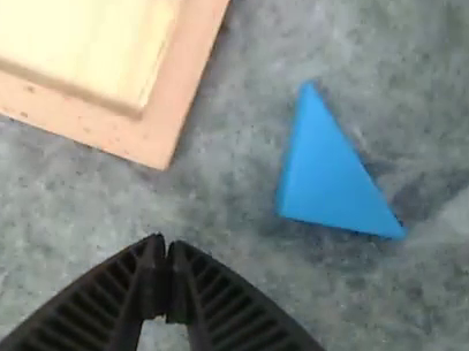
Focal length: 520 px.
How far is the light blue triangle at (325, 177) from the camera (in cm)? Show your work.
Real size ≈ 2.4 cm
Edges: (276, 208), (358, 157)
Size in pixels = √((358 - 276)² + (208 - 157)²) = 97 px
Distance = focal length · real size / size in pixels = 520 · 2.4 / 97 = 12.9 cm
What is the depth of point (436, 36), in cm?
13.9
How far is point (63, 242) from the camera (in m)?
0.132
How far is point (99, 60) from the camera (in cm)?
12.8
